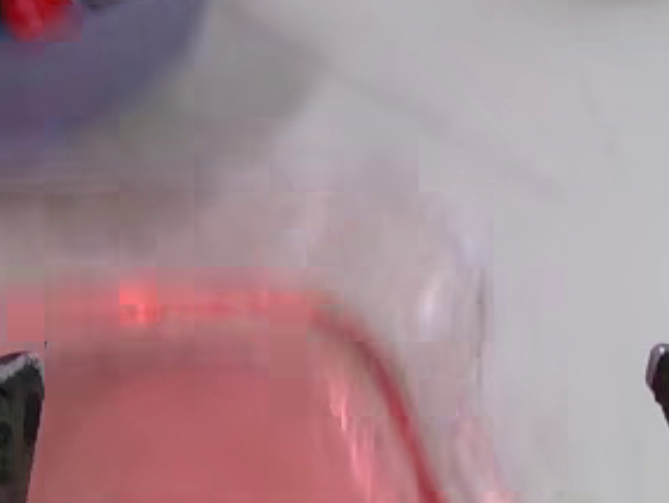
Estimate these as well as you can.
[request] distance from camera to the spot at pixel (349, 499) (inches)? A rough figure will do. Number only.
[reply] 10
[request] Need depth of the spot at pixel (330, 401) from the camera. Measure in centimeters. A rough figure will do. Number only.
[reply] 26
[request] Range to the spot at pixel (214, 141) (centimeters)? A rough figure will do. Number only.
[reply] 33
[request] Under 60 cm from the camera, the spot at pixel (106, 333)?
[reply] Yes
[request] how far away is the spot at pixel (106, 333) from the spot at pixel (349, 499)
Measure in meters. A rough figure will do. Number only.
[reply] 0.08
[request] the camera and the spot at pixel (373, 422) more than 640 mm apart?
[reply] No
